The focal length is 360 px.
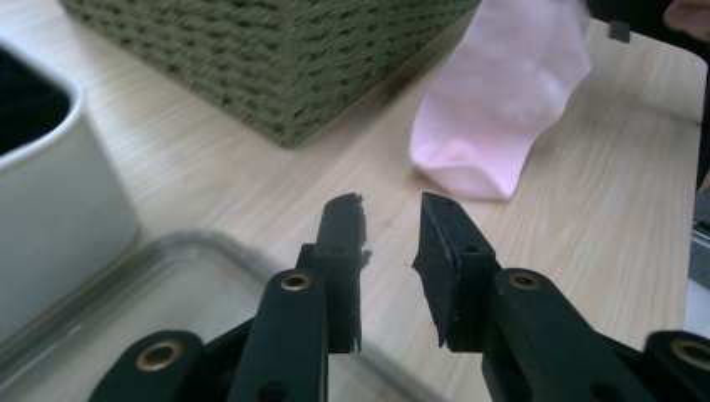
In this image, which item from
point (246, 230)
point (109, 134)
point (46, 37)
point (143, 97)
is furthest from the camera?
point (46, 37)

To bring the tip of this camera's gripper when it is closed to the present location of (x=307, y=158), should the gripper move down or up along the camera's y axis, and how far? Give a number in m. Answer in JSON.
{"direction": "up", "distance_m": 0.034}

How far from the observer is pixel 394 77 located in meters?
0.292

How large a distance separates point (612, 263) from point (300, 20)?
8.32 inches

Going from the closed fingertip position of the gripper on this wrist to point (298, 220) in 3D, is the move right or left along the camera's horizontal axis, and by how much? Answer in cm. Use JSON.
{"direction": "left", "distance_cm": 4.1}

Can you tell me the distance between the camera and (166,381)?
0.050 metres

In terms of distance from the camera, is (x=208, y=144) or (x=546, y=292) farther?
(x=208, y=144)

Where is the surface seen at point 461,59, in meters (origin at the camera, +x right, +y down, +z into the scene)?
(0.061, -0.082, 0.209)

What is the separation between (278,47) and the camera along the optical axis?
0.179 meters

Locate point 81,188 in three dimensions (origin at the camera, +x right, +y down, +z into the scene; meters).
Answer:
(-0.102, -0.005, 0.134)

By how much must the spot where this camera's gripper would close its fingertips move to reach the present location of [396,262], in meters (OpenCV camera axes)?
(0.011, 0.024, 0.075)

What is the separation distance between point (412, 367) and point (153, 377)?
128 mm

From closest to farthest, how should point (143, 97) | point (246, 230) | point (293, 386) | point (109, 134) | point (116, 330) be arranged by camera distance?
point (293, 386) → point (116, 330) → point (246, 230) → point (109, 134) → point (143, 97)

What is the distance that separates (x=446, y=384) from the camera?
0.505 ft

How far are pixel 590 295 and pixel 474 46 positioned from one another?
148 millimetres

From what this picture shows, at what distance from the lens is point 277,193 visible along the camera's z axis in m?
0.208

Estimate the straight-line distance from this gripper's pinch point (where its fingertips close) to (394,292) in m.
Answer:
0.075

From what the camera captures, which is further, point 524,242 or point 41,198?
point 524,242

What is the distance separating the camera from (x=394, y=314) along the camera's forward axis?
0.171 m

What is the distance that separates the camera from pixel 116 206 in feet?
0.509

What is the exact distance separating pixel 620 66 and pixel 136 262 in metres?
0.428

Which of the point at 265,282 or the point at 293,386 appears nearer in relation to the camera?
the point at 293,386

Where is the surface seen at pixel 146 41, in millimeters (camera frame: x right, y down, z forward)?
(-146, -111, 251)

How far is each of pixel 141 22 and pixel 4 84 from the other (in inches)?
5.31

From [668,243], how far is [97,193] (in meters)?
0.298

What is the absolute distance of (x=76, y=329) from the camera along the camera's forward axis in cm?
15.0

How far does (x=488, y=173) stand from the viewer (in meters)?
0.220
